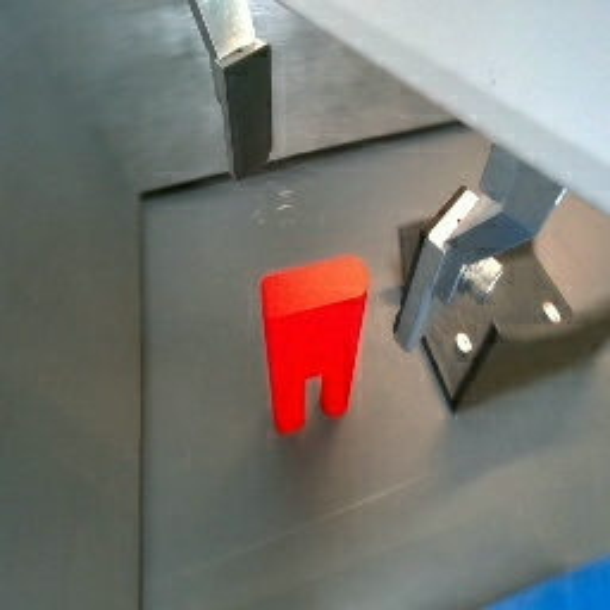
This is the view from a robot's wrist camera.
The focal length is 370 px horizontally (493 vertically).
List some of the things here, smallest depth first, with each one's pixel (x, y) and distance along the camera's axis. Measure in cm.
1. red plastic block: [310, 313], 17.4 cm
2. black metal bracket: [525, 332], 21.1 cm

